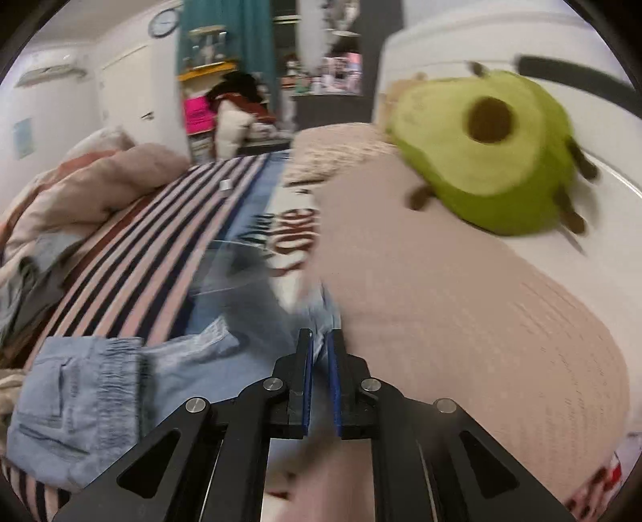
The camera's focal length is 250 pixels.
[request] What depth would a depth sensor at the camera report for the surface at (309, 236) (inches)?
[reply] 17.6 inches.
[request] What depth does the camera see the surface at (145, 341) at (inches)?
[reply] 11.1 inches.
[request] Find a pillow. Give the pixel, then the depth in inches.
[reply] (462, 301), 7.7 inches
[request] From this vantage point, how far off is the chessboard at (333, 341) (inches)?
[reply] No chessboard in this image.
